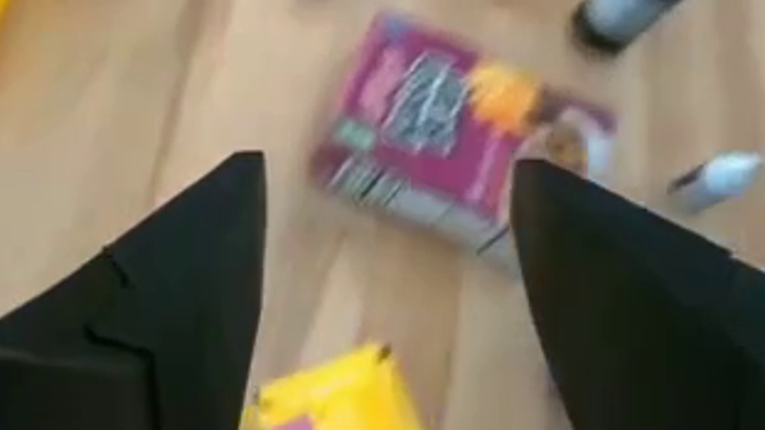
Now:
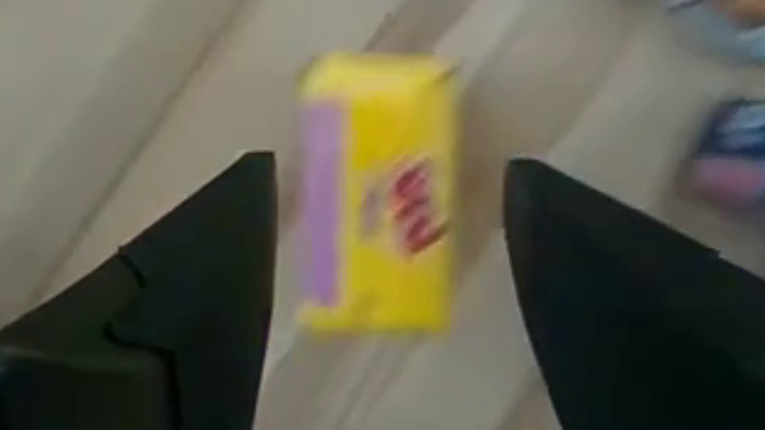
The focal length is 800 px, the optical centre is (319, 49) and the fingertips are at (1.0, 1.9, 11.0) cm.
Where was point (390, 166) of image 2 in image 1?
out of view
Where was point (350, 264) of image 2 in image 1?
out of view
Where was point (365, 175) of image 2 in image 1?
out of view
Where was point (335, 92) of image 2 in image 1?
[293, 405]
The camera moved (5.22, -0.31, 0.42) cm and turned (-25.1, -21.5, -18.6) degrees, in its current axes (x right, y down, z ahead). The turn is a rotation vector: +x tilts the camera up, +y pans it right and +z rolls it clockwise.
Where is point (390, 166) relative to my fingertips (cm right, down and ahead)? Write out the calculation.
Same point in image 1: out of view, so can't triangulate
Depth ≈ 20.8 cm
Right of the camera = (x - centre x) × depth / focal length = (390 - 319) × 20.8 / 800 = 1.8 cm
Down from the camera = (y - centre y) × depth / focal length = (166 - 49) × 20.8 / 800 = 3.0 cm
From the fingertips = (right, down, depth) - fingertips = (1.8, 3.0, 20.8) - (1.0, 1.9, 11.0) = (0.8, 1.1, 9.8) cm
If I closed now, would that point be between the fingertips? no
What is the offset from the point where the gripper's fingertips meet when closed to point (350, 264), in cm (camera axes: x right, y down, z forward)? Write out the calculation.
Same point in image 1: out of view, so can't triangulate
Depth ≈ 20.8 cm
Right of the camera = (x - centre x) × depth / focal length = (350 - 319) × 20.8 / 800 = 0.8 cm
Down from the camera = (y - centre y) × depth / focal length = (264 - 49) × 20.8 / 800 = 5.6 cm
From the fingertips = (right, down, depth) - fingertips = (0.8, 5.6, 20.8) - (1.0, 1.9, 11.0) = (-0.2, 3.7, 9.8) cm
If I closed now, would that point be between the fingertips? no
